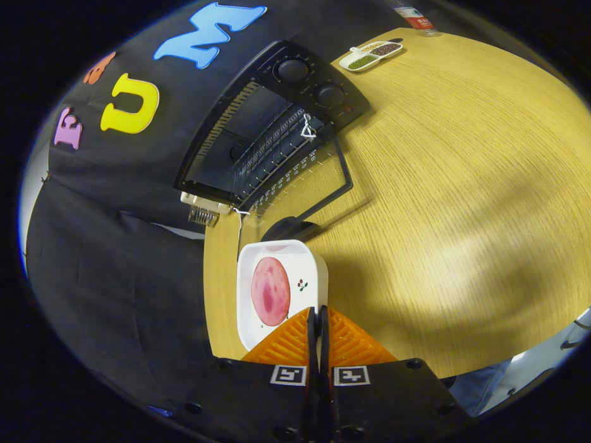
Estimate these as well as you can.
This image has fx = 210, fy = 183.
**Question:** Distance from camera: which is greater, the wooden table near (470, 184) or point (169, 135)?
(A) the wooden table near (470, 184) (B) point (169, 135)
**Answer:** B

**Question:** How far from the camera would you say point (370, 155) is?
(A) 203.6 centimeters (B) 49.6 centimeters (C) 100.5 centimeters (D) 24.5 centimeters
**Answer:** D

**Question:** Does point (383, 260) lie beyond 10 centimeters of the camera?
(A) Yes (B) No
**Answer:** A

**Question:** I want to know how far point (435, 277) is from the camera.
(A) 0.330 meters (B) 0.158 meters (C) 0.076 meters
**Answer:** B

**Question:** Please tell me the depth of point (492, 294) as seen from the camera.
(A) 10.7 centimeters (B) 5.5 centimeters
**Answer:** A

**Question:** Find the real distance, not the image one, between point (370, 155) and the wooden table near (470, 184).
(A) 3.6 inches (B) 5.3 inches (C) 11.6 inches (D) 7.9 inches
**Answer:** B

